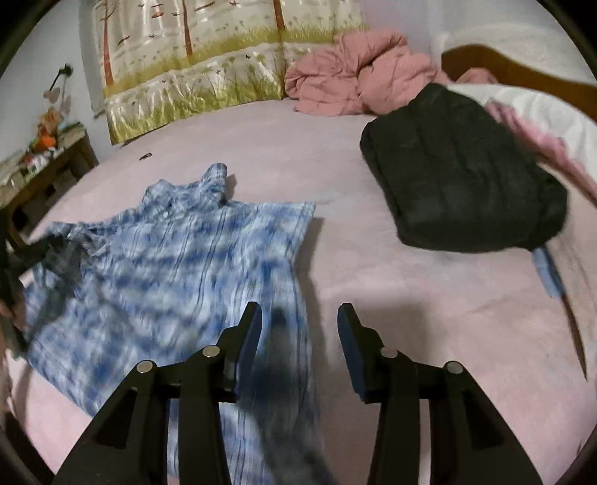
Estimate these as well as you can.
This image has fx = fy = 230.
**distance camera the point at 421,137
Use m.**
That's 0.249 m.

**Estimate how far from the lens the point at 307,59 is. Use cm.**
75.4 cm from the camera.

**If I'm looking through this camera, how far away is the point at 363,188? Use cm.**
Looks like 34.6 cm.

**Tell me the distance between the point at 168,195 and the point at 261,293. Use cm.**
Just about 35.0 cm.

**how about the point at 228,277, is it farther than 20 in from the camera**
Nope.

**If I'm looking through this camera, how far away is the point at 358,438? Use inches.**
The point at 358,438 sits about 4.6 in away.

